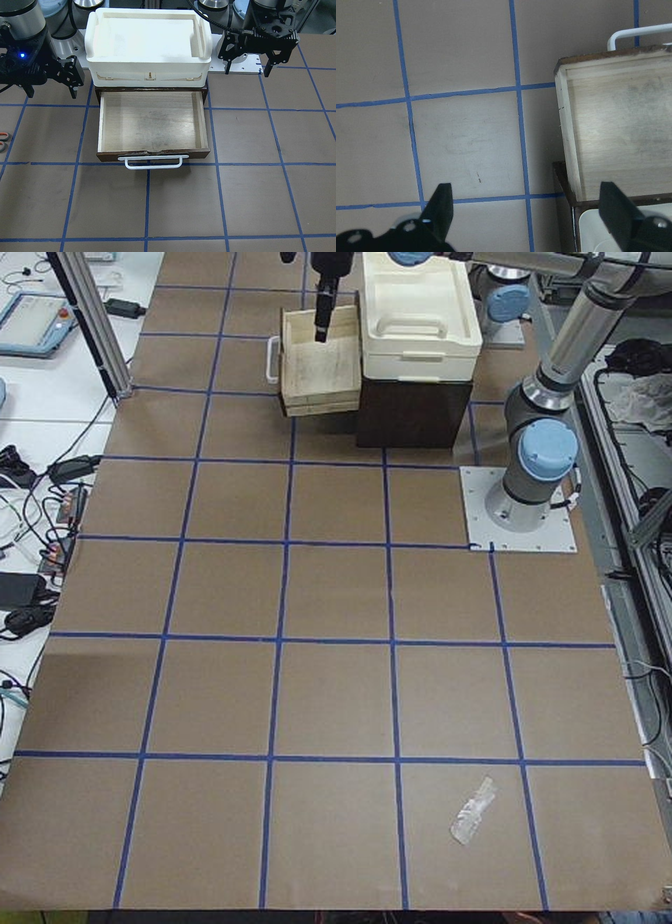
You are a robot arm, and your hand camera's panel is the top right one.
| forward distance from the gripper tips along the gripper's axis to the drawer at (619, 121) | 23.8 centimeters |
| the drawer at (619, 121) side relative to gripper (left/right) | right |
